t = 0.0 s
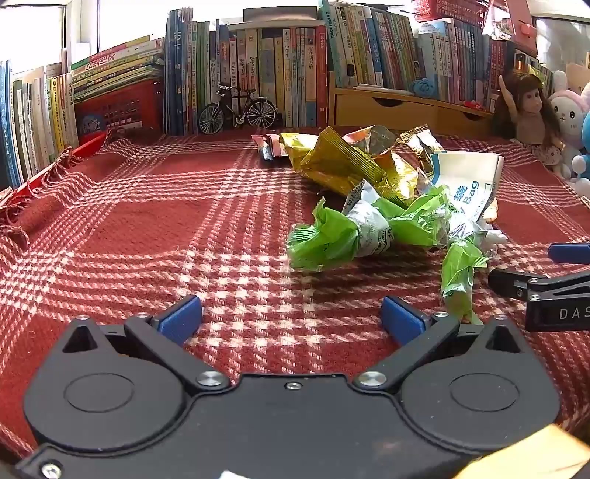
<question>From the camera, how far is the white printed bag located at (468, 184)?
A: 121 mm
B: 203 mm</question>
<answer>B</answer>
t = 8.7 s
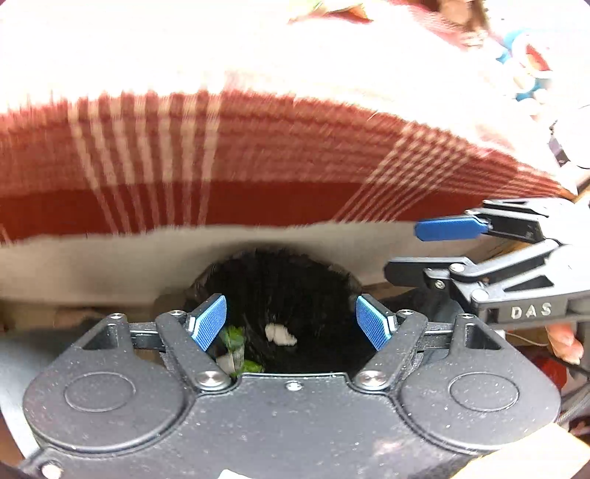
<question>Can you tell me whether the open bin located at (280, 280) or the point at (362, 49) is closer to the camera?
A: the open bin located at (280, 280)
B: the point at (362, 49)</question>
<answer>B</answer>
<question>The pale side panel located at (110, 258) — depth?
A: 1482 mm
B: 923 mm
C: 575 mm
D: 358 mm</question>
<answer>D</answer>
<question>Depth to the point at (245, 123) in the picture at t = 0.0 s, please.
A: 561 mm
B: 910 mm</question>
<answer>A</answer>
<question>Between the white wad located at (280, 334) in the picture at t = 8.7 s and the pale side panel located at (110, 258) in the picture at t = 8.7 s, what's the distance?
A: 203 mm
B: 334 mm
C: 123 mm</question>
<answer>B</answer>
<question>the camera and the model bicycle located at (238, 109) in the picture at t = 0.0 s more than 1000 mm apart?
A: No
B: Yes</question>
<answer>A</answer>
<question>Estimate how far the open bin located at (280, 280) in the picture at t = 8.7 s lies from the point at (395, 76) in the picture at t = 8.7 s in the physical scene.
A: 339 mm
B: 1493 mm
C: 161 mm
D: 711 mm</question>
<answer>A</answer>
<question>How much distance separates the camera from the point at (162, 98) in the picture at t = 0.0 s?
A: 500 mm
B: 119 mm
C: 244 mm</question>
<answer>A</answer>
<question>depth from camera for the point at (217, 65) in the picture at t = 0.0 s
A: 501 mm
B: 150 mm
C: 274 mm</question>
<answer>A</answer>
